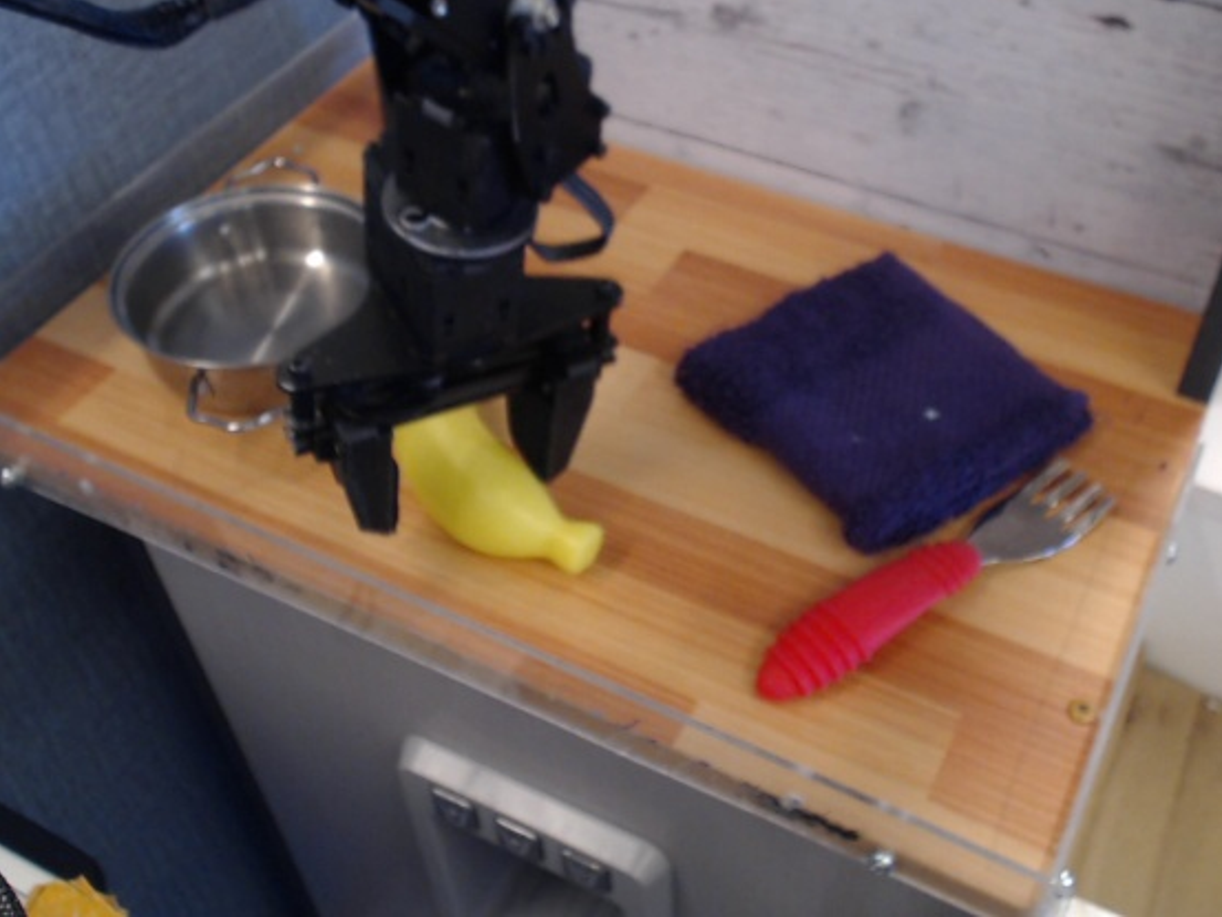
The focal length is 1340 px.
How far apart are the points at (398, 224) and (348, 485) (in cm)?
8.5
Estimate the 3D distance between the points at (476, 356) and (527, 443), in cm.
6.8
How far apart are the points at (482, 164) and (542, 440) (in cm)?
12.3
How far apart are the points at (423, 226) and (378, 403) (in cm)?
6.4
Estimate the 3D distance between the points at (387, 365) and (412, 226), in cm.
4.6
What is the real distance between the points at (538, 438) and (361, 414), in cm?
6.9
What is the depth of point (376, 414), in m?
0.376
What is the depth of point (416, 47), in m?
0.334
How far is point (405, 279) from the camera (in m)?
0.361
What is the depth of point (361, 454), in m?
0.372
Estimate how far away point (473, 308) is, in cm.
36.0
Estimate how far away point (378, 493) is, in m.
0.388
